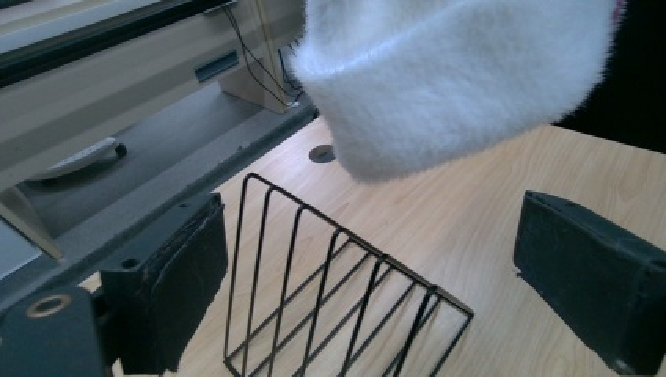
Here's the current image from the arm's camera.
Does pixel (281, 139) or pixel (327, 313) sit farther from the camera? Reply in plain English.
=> I think pixel (281, 139).
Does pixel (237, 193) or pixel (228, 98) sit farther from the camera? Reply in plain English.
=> I think pixel (228, 98).
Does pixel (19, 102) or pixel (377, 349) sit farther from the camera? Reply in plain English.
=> I think pixel (19, 102).
